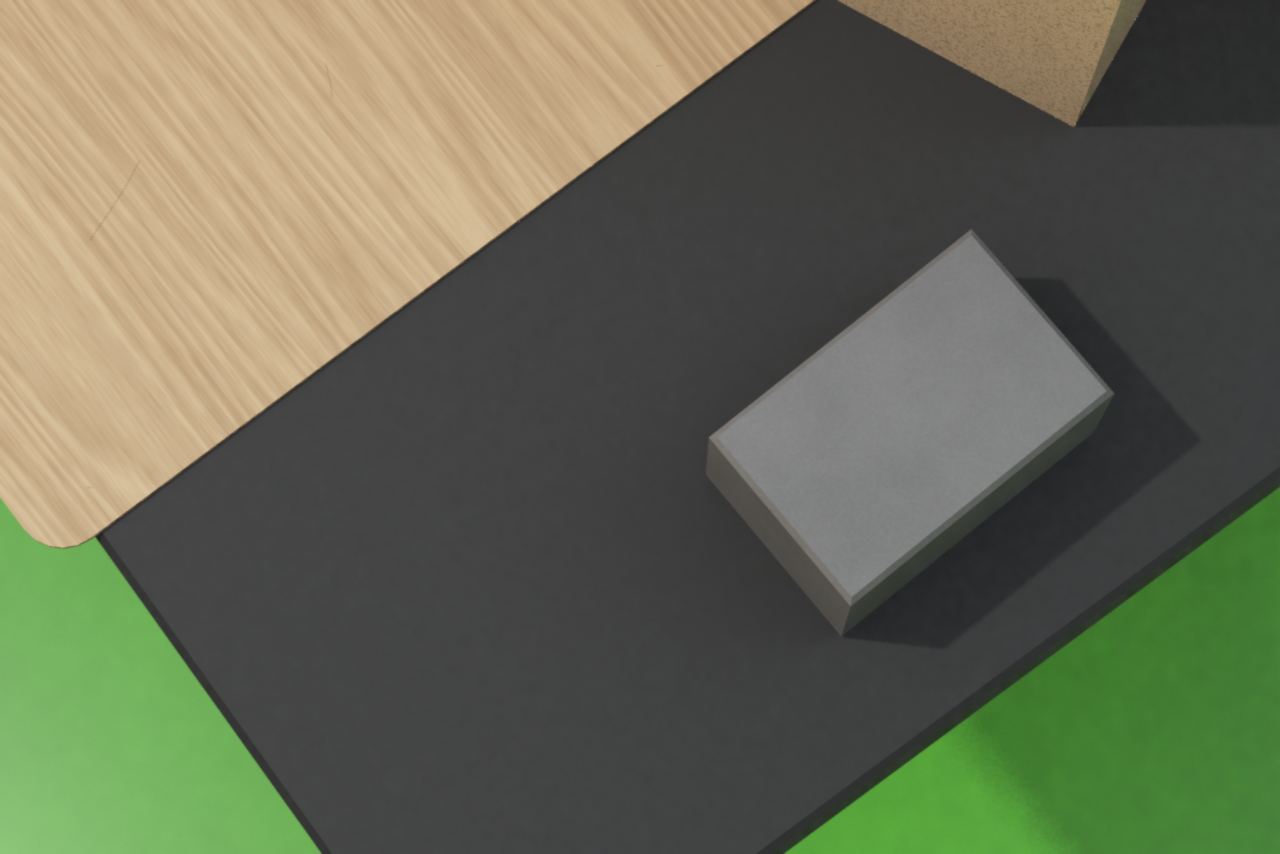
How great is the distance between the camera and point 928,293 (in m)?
0.840

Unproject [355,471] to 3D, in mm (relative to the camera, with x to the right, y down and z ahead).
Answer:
(-68, 11, 873)

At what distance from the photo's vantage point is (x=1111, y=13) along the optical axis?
81.6 cm

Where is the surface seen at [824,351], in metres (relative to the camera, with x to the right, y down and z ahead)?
(0.042, -0.017, 0.837)

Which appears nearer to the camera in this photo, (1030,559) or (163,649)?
(1030,559)

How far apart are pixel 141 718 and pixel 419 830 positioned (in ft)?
2.609

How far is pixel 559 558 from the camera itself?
868 millimetres

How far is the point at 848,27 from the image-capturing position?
899 millimetres

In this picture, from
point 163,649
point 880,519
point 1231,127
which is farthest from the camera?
point 163,649

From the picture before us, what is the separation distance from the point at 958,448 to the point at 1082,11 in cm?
10.2

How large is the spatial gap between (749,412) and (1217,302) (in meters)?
0.127

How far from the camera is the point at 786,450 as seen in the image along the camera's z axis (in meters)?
0.832

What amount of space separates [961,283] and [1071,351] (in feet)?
0.097

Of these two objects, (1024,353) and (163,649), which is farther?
(163,649)

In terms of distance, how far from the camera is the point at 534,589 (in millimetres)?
866

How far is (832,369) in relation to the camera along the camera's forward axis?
2.743 ft

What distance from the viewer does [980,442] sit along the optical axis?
832 millimetres

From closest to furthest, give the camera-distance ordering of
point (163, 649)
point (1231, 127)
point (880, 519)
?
point (880, 519) → point (1231, 127) → point (163, 649)

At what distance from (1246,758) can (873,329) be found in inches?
32.79

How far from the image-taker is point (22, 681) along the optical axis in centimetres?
163.3

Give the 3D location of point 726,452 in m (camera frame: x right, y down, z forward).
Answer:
(0.020, 0.006, 0.832)

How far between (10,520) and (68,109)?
780 mm
